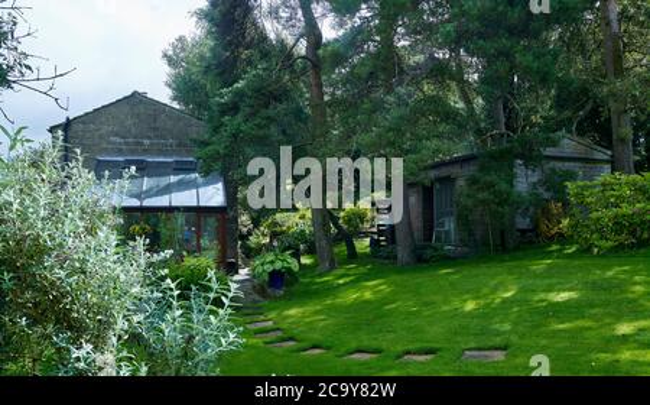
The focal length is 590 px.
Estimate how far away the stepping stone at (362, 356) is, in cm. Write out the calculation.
Endpoints: (345, 356), (378, 356)
True size ≈ 38.2 cm
Apparent size = 378 − 345 = 33 px
Distance = focal length × true size / apparent size = 590 × 38.2 / 33 = 683.0 cm
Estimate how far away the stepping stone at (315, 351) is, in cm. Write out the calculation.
Endpoints: (301, 352), (326, 351)
True size ≈ 32.7 cm
Apparent size = √((326 − 301)² + (352 − 351)²) = 25 px
Distance = focal length × true size / apparent size = 590 × 32.7 / 25 = 771.7 cm
